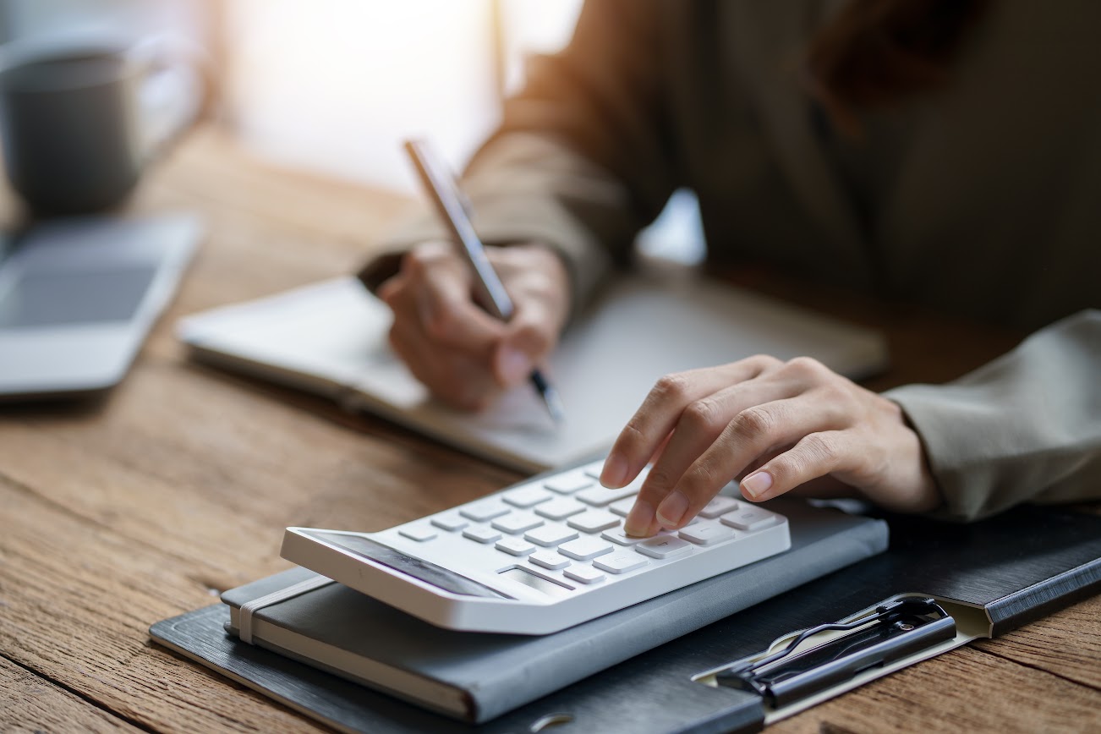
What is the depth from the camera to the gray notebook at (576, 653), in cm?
90.9
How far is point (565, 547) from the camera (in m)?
0.978
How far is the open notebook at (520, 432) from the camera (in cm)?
139.0
